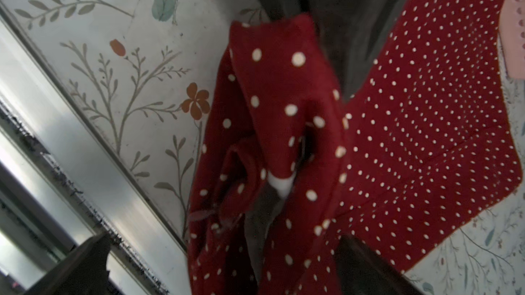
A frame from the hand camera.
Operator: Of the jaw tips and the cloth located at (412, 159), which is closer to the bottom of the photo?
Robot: the jaw tips
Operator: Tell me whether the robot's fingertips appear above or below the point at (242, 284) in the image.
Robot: above
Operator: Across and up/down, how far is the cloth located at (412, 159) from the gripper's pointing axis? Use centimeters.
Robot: 17.6 right and 5.5 down
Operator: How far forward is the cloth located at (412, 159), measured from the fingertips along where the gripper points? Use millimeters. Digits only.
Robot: 130
